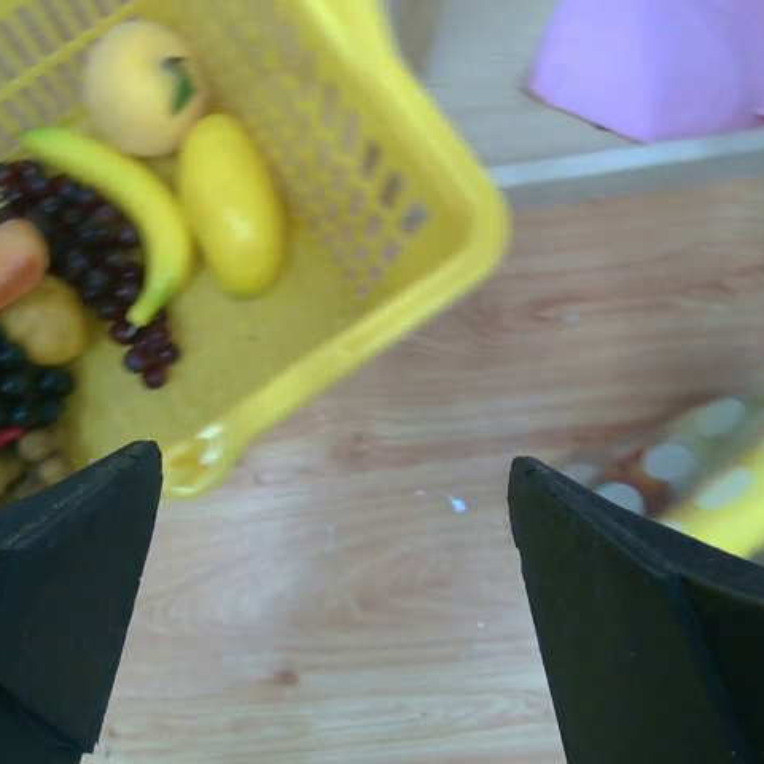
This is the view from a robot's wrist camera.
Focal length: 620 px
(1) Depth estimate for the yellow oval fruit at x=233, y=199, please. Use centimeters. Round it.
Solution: About 40 cm.
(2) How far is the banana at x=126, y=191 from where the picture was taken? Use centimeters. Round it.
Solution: Roughly 42 cm.
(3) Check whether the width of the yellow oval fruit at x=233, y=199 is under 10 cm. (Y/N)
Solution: Y.
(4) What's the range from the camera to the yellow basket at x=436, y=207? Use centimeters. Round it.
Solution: 24 cm from the camera.
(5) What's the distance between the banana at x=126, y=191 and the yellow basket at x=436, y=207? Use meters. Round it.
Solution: Best guess: 0.27 m.
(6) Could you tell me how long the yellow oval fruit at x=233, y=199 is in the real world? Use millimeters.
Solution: Around 115 mm long.
